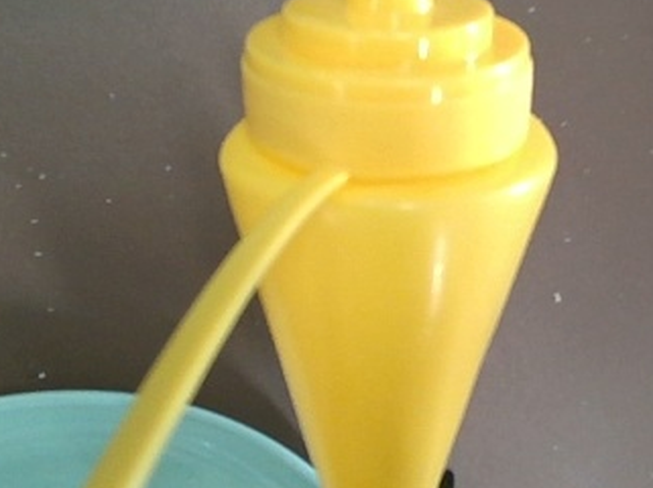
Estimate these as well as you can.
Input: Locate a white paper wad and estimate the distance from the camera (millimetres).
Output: not in this picture
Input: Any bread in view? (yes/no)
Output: no
Input: What's the camera depth reading for the bottle at column 385, row 269? In millimetres, please. Just the number.
Output: 97
